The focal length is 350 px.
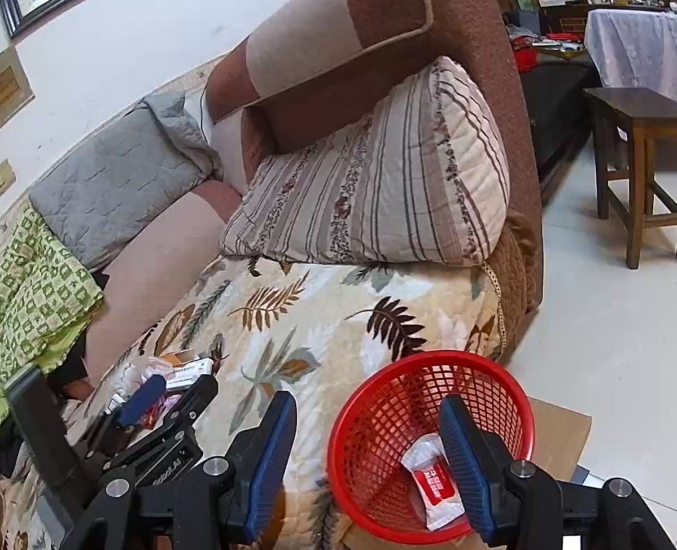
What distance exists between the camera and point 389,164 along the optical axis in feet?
1.693

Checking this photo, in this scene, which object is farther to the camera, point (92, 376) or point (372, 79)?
point (92, 376)

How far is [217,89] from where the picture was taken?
3.176ft

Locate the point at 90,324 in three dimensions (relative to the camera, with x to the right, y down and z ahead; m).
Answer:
(-0.676, 0.113, 0.756)

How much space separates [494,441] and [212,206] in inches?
39.50

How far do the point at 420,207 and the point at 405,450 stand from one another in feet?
1.063

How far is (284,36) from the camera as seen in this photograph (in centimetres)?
61.6

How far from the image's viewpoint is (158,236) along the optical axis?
2.954 ft

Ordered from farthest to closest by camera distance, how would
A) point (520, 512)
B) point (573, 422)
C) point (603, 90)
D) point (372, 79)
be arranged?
point (603, 90)
point (372, 79)
point (573, 422)
point (520, 512)

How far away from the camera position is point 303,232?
27.50 inches

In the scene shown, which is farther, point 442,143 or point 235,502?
point 442,143

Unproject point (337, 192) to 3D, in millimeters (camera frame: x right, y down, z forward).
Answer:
(-2, -156, 647)

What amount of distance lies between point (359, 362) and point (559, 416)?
291 mm

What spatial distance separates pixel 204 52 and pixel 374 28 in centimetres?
92.8

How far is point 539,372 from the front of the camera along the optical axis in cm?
68.2

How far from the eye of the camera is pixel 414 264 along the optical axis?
512 mm

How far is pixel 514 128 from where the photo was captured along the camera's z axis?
512 millimetres

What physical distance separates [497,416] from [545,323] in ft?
1.944

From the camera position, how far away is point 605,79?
2.974ft

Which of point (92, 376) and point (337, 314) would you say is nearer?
point (337, 314)

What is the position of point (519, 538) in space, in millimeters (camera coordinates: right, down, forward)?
(35, 51, 47)

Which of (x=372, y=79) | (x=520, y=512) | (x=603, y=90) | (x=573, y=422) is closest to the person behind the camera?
(x=520, y=512)

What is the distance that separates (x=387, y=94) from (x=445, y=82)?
0.682 ft
